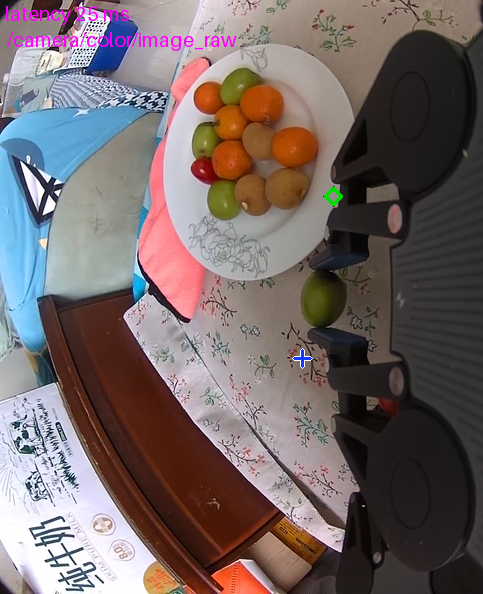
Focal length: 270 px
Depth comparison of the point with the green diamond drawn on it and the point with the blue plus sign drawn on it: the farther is the point with the blue plus sign drawn on it.
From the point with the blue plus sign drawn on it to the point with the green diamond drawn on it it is 129 mm.
